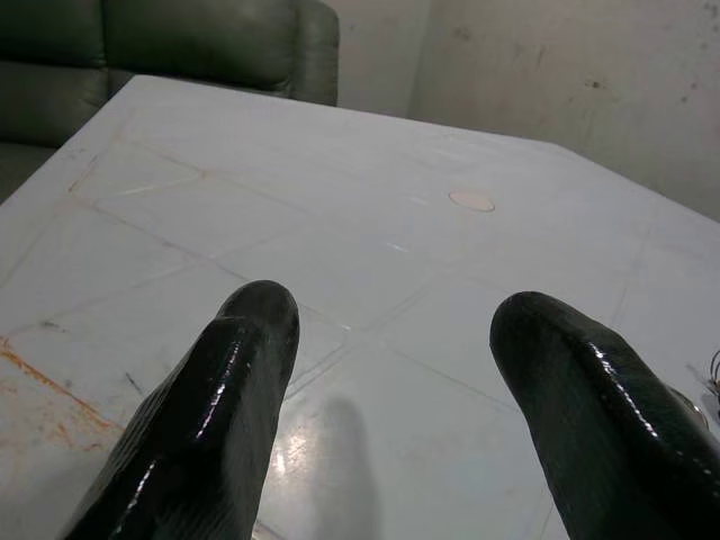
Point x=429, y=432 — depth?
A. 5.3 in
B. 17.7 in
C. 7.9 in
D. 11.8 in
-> C.
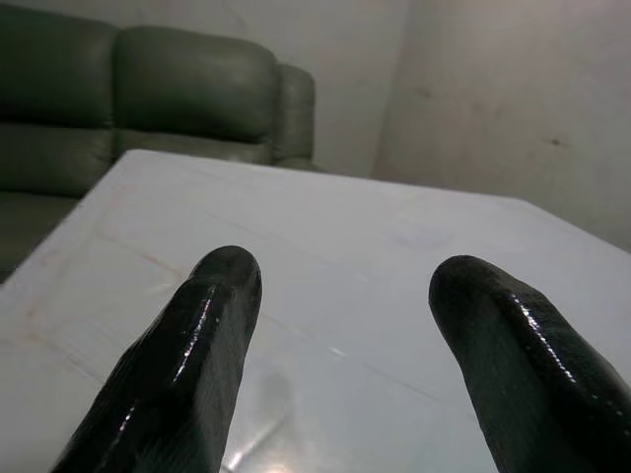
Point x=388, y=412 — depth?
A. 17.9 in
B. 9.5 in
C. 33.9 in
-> B.
